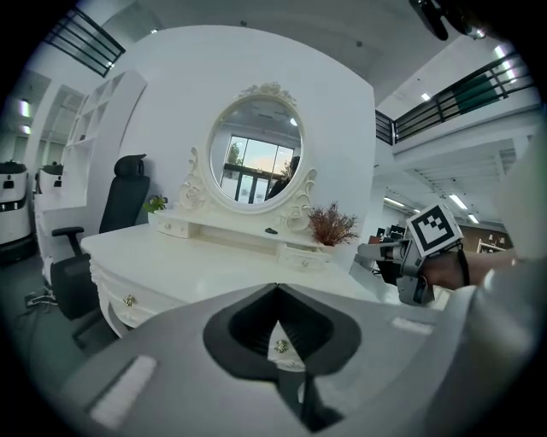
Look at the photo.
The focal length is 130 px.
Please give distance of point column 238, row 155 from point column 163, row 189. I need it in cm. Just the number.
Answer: 49.2
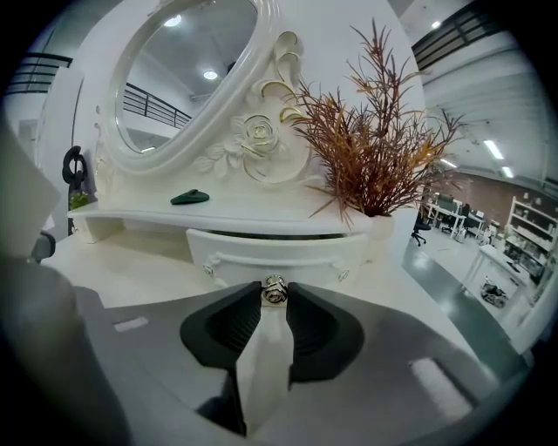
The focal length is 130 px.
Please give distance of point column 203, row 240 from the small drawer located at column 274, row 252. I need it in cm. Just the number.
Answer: 6.7
